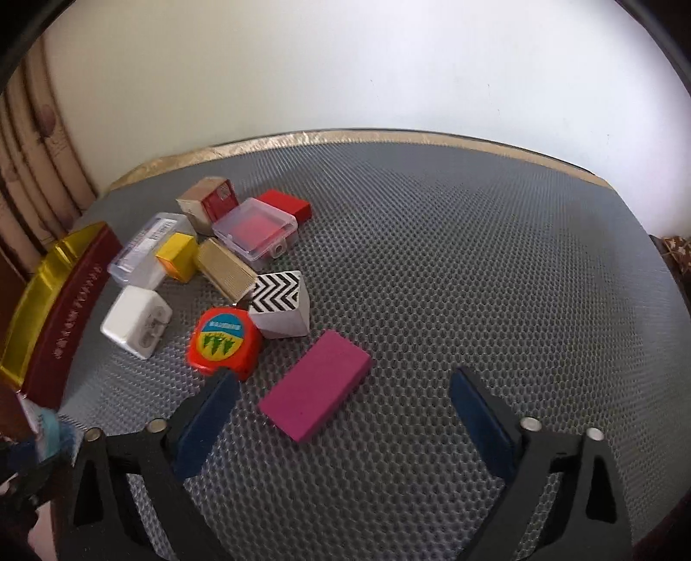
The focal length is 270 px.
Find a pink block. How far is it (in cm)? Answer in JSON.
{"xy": [316, 391], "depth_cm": 13.4}
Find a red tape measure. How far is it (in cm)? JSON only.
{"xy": [225, 339], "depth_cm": 15.3}
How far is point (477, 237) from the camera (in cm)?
21.5
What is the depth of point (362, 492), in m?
0.110
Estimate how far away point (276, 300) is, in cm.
15.2
